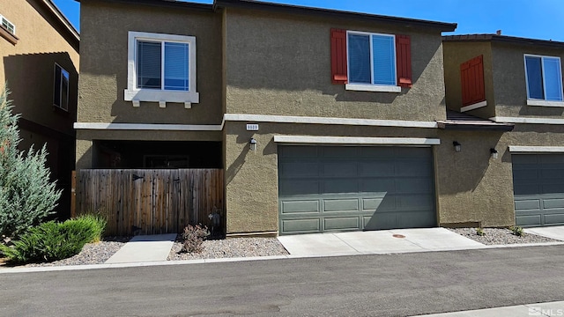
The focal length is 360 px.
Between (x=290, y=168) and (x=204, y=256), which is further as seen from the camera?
(x=290, y=168)

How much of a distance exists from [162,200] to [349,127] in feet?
18.2

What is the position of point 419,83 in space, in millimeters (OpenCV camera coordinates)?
(4103, -2256, 10688)

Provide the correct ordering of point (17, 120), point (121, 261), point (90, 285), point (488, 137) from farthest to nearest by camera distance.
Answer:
point (488, 137) > point (17, 120) > point (121, 261) > point (90, 285)

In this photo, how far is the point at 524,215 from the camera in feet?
36.9

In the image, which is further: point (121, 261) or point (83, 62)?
point (83, 62)

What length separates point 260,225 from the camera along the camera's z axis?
9.25 m

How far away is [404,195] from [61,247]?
8695 millimetres

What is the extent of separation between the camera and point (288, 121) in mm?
9633

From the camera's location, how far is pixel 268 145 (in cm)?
945

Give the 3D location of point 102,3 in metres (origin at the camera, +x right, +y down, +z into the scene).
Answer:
(-4.98, -4.32, 9.91)

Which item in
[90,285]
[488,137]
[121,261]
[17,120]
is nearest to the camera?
[90,285]

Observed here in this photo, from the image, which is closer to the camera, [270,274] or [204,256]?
[270,274]

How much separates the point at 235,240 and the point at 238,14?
5.97 meters

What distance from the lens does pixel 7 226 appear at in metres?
7.71

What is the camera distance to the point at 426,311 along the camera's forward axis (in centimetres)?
481

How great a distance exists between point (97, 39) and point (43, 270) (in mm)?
6348

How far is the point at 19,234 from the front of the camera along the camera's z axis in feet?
25.8

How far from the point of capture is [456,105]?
1315 centimetres

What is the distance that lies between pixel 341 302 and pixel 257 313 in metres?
1.23

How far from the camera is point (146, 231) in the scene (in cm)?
958

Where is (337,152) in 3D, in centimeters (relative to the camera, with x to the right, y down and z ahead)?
(156, -16, 1012)

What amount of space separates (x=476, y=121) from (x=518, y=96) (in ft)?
6.38
